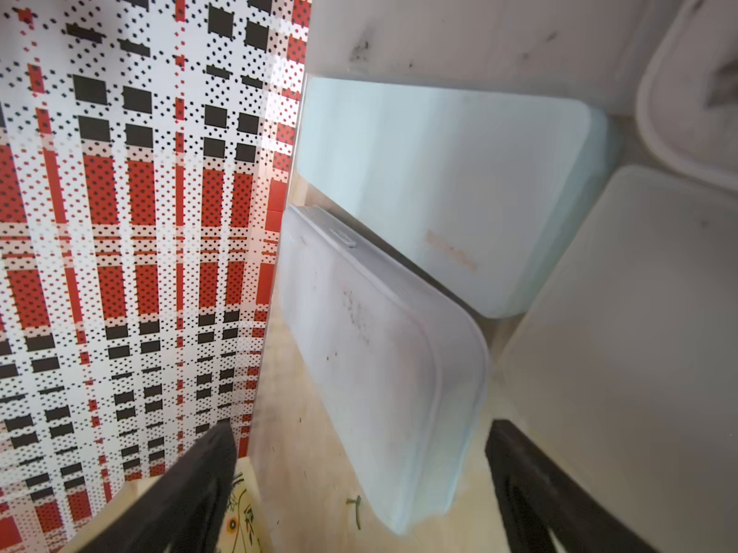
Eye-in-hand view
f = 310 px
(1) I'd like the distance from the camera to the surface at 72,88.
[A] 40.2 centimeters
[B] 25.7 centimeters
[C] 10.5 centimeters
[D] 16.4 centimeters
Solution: [B]
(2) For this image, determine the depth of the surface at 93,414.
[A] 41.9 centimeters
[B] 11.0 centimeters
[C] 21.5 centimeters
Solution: [A]
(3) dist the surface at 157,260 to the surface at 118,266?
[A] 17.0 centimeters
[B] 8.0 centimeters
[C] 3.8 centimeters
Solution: [C]
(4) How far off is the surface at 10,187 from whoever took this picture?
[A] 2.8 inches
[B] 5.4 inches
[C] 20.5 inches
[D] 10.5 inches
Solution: [D]
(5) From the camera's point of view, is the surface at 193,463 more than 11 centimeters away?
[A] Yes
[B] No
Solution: [B]
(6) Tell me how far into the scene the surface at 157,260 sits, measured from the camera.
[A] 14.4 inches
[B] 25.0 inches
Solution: [A]
